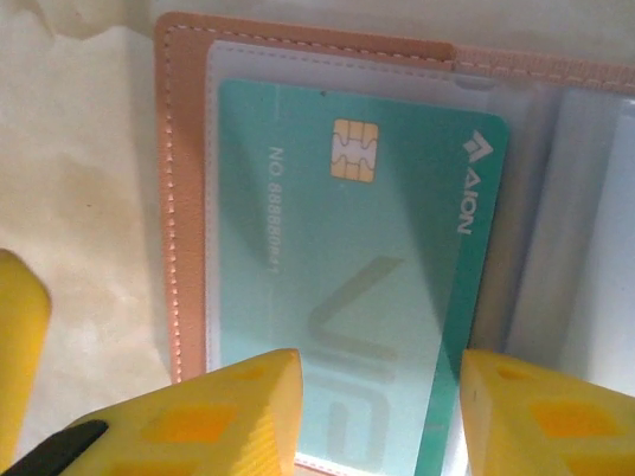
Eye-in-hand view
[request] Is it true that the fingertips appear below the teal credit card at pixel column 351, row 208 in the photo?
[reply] yes
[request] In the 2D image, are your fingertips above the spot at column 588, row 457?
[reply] yes
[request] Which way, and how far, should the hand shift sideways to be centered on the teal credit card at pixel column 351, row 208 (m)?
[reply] left 0.006 m
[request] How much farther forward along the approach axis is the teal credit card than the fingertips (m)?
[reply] 0.011 m
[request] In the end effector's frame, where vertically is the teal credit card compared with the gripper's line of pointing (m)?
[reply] up 0.032 m
